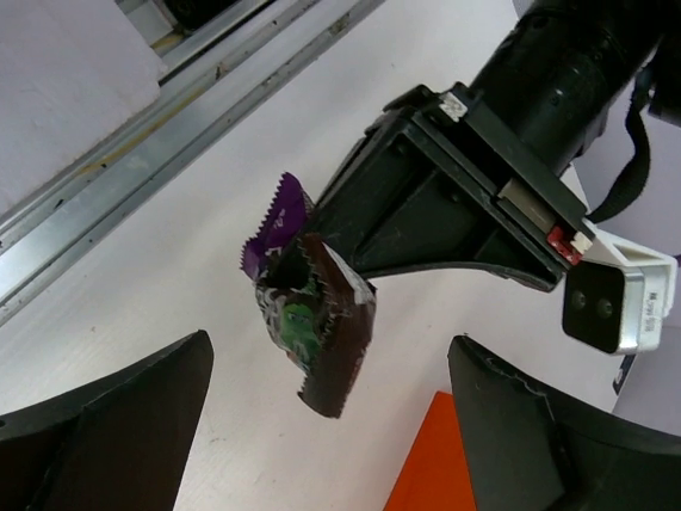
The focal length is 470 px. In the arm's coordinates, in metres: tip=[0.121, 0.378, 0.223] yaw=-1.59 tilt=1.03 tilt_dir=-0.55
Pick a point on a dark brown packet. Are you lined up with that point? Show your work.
Dark brown packet: pixel (328, 385)
Where the gripper would land if lowered straight down: (328, 345)
Error right in the picture ≈ -0.005 m
Error up in the picture ≈ -0.011 m
Picture right, in the arm's axes = (cos(yaw), sin(yaw)) = (cos(-1.59), sin(-1.59)) = (-0.019, -1.000)
Picture up, in the arm's axes = (-sin(yaw), cos(yaw)) = (1.000, -0.019)
Move = error right × picture right + error up × picture up = -0.005 × (-0.019, -1.000) + (-0.011) × (1.000, -0.019) = (-0.011, 0.005) m
Target = tip + move = (0.121, 0.378) + (-0.011, 0.005) = (0.110, 0.383) m
Length of the move = √((-0.011)² + 0.005²) = 0.012 m
Lined up (within 0.02 m)? 0.012 < 0.02, so yes
